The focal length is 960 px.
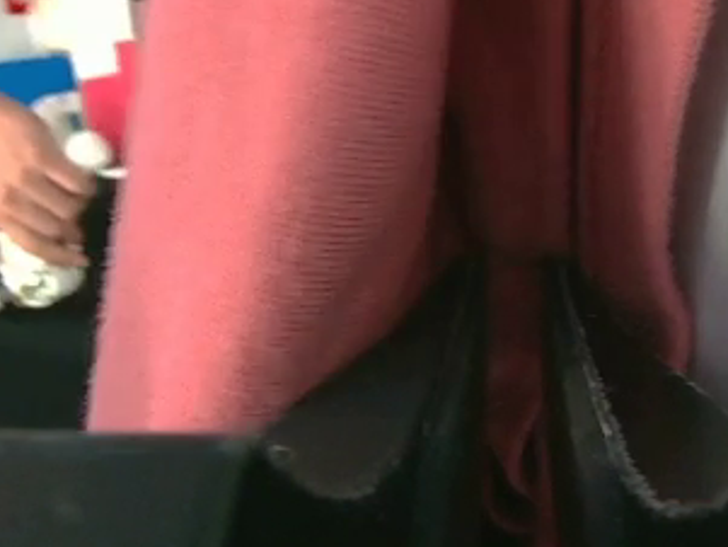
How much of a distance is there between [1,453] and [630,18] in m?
0.08

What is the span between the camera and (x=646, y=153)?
0.10 meters

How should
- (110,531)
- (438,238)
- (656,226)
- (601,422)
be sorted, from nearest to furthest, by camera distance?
1. (110,531)
2. (601,422)
3. (656,226)
4. (438,238)

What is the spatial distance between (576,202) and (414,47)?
38 mm

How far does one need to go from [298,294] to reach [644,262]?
0.04 metres

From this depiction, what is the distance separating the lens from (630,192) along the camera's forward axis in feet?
0.35

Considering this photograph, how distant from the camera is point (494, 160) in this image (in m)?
0.12

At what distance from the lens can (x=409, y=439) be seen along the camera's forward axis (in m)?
0.08

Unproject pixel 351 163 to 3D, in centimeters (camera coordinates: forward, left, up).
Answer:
(9.7, 0.1, 1.1)

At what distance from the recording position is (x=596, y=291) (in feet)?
0.40

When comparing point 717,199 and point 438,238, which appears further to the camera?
point 438,238

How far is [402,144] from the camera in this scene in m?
0.10

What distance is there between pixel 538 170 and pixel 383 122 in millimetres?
32

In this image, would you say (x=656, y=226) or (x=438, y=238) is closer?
(x=656, y=226)

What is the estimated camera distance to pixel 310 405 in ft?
0.30

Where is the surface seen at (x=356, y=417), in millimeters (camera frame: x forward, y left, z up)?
(87, 0, -13)

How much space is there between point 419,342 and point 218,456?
2.82 inches

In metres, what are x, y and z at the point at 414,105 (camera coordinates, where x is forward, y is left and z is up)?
(0.098, -0.005, 0.017)

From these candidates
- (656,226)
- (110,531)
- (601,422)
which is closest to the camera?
(110,531)

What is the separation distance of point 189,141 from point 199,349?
0.071ft

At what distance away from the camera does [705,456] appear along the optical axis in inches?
2.89

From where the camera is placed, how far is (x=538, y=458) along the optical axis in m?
0.14
